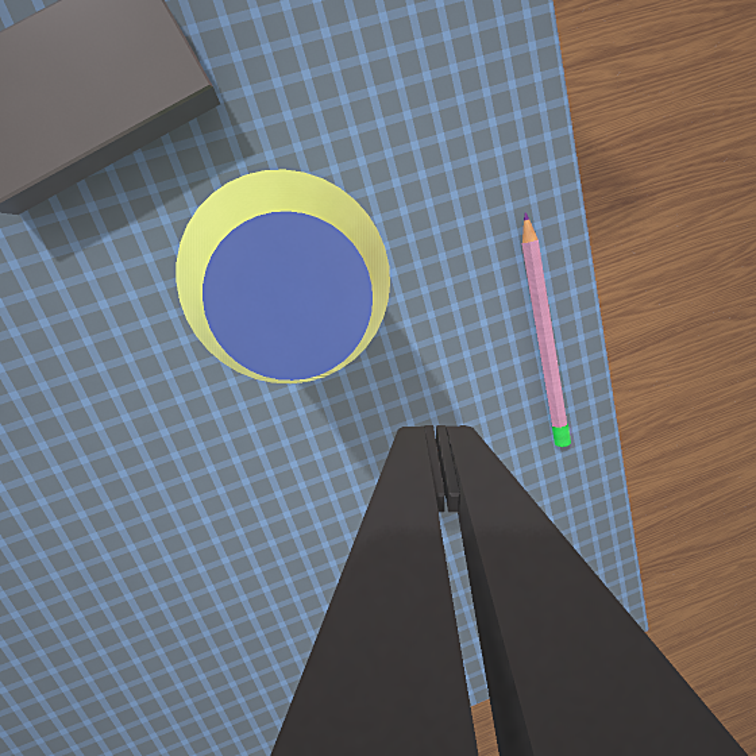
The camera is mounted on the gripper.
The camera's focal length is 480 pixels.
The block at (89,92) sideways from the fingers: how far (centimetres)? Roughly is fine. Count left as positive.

+12

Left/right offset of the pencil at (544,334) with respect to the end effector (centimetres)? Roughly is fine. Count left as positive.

-7

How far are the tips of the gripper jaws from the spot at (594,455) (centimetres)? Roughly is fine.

22

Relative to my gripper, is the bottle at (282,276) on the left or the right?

left

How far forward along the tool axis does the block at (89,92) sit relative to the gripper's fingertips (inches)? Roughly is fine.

4

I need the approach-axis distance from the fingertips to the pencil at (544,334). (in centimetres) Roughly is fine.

14

